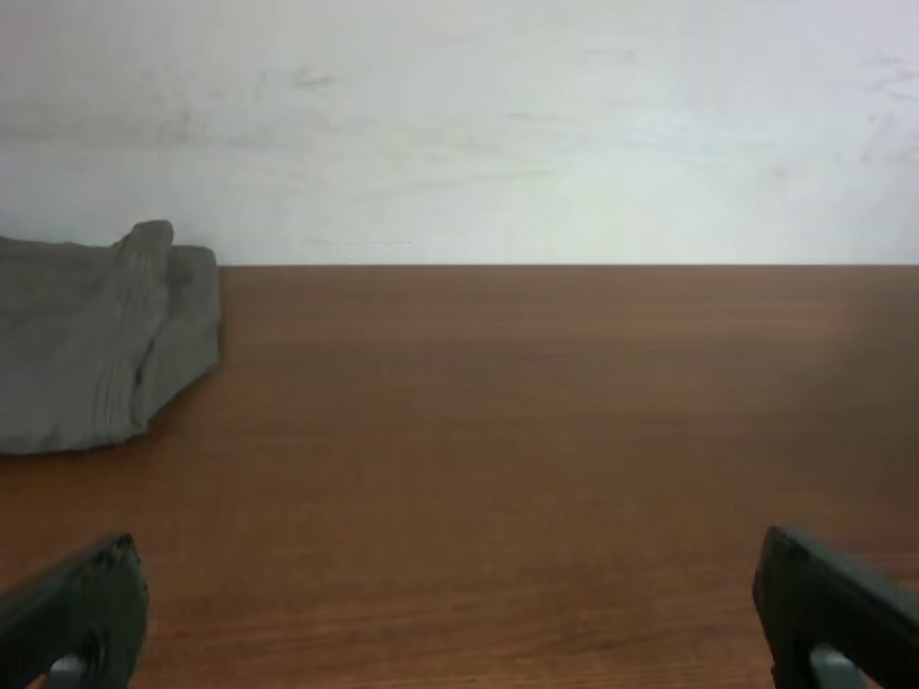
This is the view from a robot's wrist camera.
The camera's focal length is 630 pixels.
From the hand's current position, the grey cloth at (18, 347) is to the left.
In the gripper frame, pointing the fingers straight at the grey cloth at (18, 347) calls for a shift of 0.29 metres left and 0.11 metres down.
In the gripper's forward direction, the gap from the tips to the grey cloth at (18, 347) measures 0.30 metres.
